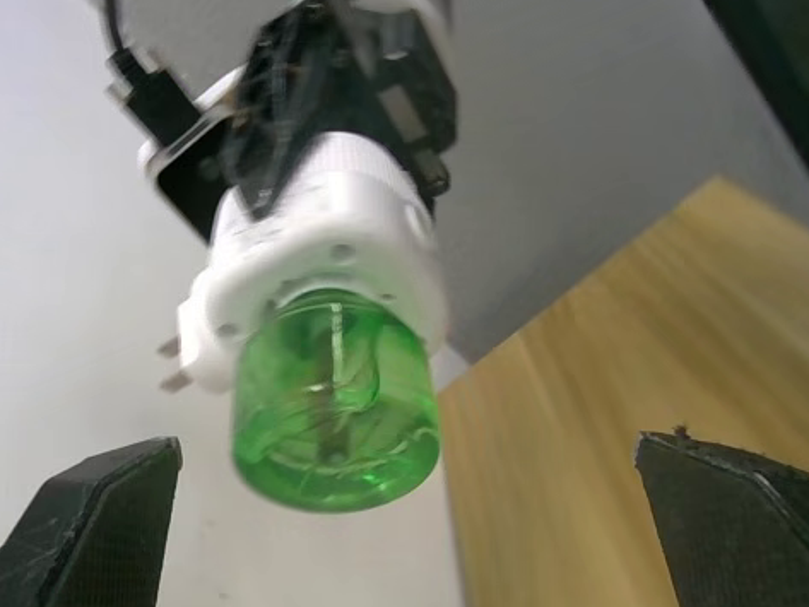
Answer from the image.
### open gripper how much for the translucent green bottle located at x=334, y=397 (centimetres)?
4.1 centimetres

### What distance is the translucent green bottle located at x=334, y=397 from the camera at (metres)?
0.131 metres

